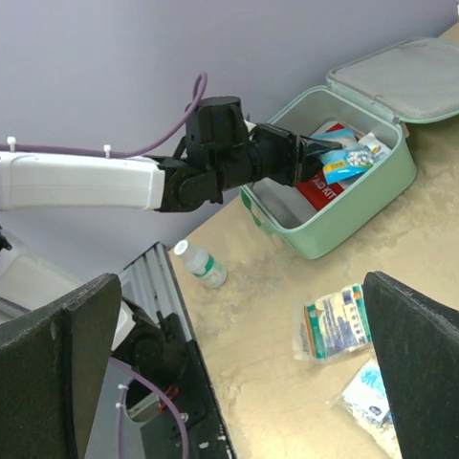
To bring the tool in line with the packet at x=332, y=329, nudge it right.
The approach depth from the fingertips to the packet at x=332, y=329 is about 0.163 m.
